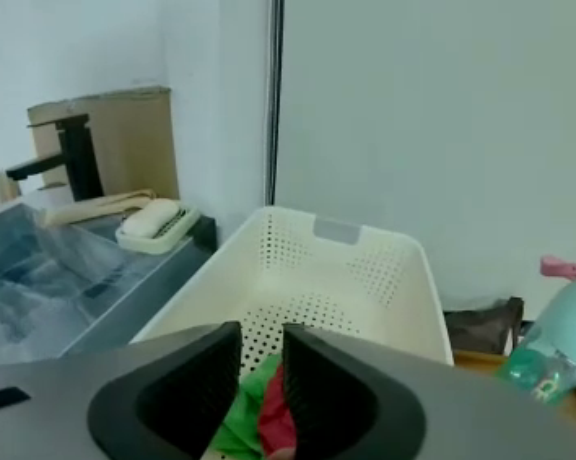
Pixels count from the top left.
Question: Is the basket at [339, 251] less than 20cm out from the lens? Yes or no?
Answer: No

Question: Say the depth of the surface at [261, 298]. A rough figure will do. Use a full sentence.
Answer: The estimated depth of the surface at [261, 298] from the camera is 41cm.

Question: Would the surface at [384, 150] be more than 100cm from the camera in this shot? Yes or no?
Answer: No

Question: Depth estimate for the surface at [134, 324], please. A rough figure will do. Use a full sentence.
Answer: The distance between the lens and the surface at [134, 324] is 24cm.

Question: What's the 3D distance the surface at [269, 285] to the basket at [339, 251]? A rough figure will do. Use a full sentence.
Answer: The Euclidean distance from the surface at [269, 285] to the basket at [339, 251] measures 14cm.

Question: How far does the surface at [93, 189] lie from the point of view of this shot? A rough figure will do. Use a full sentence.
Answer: The depth of the surface at [93, 189] is 37cm.

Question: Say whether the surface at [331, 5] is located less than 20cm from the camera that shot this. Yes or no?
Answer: No

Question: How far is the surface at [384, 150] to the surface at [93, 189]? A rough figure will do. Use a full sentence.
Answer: The distance of the surface at [384, 150] from the surface at [93, 189] is about 59cm.

